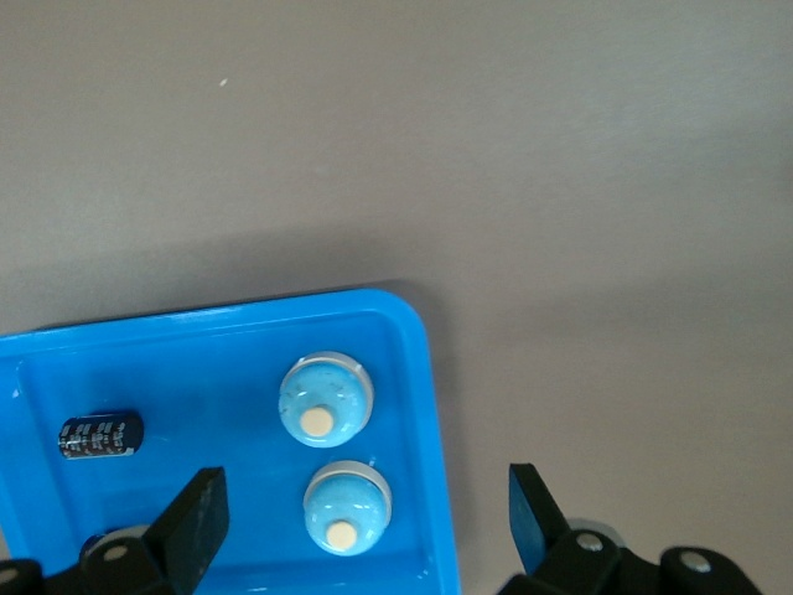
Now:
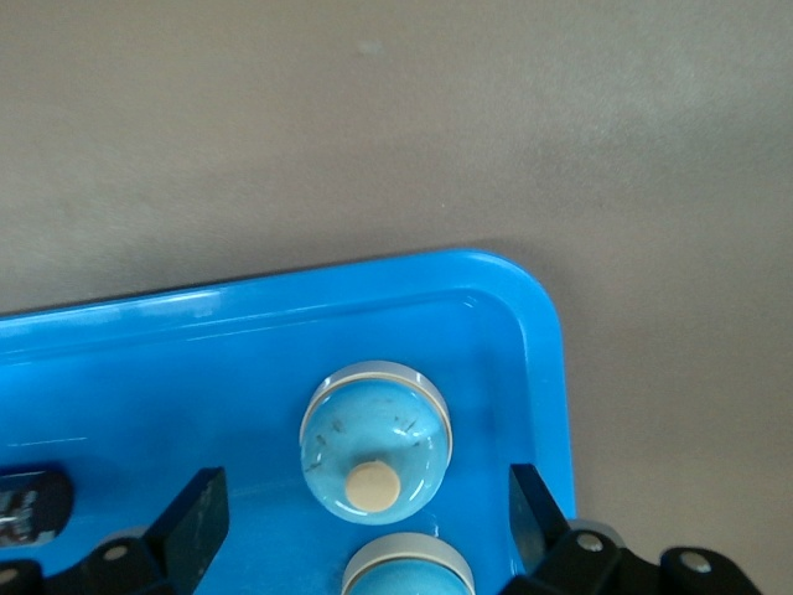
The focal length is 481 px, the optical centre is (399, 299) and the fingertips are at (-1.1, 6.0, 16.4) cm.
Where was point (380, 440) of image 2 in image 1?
[322, 396]
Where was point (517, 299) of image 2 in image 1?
[400, 318]
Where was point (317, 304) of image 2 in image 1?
[290, 317]
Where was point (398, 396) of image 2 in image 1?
[334, 371]
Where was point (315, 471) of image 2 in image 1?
[285, 413]
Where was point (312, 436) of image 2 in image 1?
[285, 393]
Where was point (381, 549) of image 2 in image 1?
[330, 468]
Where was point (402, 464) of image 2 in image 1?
[334, 409]
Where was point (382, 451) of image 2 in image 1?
[323, 403]
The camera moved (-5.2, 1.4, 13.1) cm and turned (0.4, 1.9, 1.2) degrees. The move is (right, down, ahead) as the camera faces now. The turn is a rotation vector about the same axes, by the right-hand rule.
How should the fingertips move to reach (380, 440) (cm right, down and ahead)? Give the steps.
Same point in image 1: (322, 396)
Lens distortion: small
With the camera's turn undone = (322, 396) rotated by (-0.4, -1.9, -1.2) degrees = (308, 402)
Parallax in x = 308 − 380 = -72 px
Pixels from centre = 308 − 399 = -91 px
Depth = (focal length × move right − pixels from centre × move ahead) ÷ parallax = (481 × (-5.2) − (-91) × 13.1) ÷ (-72) = (-2501.2 − (-1192.1)) ÷ (-72) = -1309.1 ÷ (-72) = 18.2 cm
Right of the camera = (x − centre x) × depth ÷ focal length = (380 − 399) × 18.2 ÷ 481 = -0.7 cm
Down from the camera = (y − centre y) × depth ÷ focal length = (440 − 299) × 18.2 ÷ 481 = 5.3 cm
Offset = (right, down, depth) − fingertips = (-0.7, 5.3, 18.2) − (-1.1, 6.0, 16.4) = (0.4, -0.7, 1.8) cm
Between the fingers? no
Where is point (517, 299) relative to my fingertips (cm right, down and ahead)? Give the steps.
Same point in image 1: (400, 318)
Lens distortion: small
With the camera's turn undone = (400, 318) rotated by (-0.4, -1.9, -1.2) degrees = (384, 322)
Parallax in x = 384 − 517 = -133 px
Pixels from centre = 384 − 399 = -15 px
Depth = (focal length × move right − pixels from centre × move ahead) ÷ parallax = (481 × (-5.2) − (-15) × 13.1) ÷ (-133) = (-2501.2 − (-196.5)) ÷ (-133) = -2304.7 ÷ (-133) = 17.3 cm
Right of the camera = (x − centre x) × depth ÷ focal length = (517 − 399) × 17.3 ÷ 481 = 4.2 cm
Down from the camera = (y − centre y) × depth ÷ focal length = (299 − 299) × 17.3 ÷ 481 = 0.0 cm
Offset = (right, down, depth) − fingertips = (4.2, 0.0, 17.3) − (-1.1, 6.0, 16.4) = (5.3, -6.0, 0.9) cm
Between the fingers? no
